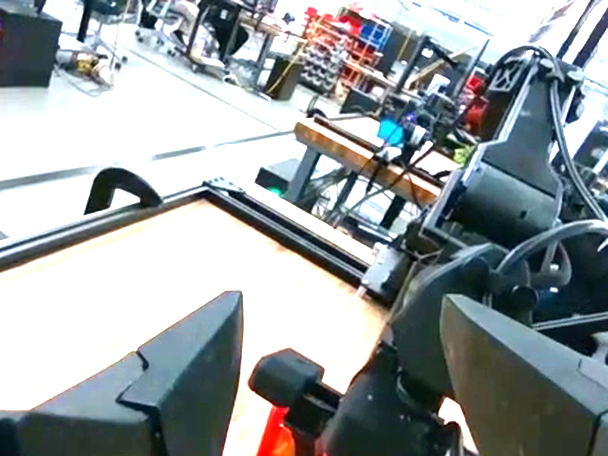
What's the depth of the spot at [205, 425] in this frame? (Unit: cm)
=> 7.7 centimeters
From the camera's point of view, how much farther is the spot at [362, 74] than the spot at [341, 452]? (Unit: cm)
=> 409.3 centimeters
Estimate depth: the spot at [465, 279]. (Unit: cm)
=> 23.1 centimeters
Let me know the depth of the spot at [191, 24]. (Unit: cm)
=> 478.8 centimeters
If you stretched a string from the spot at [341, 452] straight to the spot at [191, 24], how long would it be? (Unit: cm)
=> 514.2 centimeters
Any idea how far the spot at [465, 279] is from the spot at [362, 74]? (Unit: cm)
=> 438.5 centimeters
